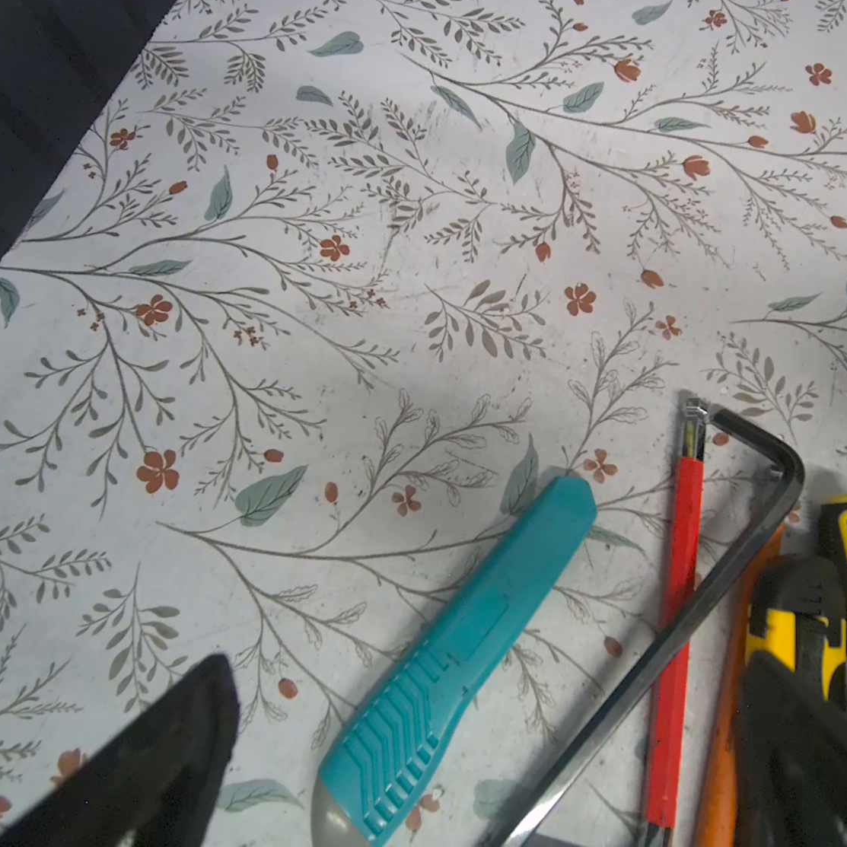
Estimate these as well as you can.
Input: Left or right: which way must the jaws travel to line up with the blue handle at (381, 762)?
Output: left
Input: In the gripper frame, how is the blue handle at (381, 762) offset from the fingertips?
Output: left: 3.6 cm, then down: 10.5 cm, then forward: 4.7 cm
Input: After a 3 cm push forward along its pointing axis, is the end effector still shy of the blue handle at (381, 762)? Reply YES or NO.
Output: YES
